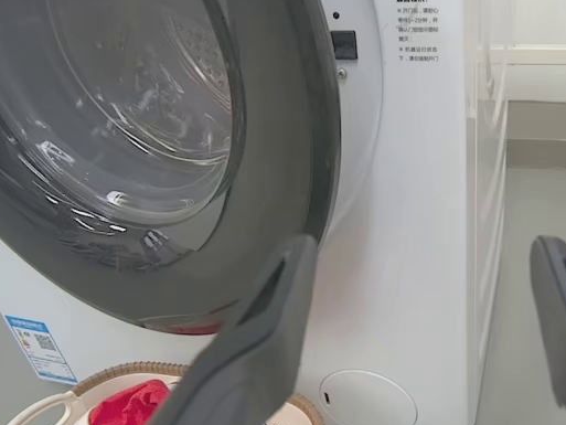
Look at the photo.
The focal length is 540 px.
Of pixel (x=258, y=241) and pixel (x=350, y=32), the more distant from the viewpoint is pixel (x=258, y=241).
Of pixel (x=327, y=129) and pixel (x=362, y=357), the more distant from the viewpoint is pixel (x=362, y=357).
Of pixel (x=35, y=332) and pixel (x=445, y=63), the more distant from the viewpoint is pixel (x=35, y=332).
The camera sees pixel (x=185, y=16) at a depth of 467 millimeters.
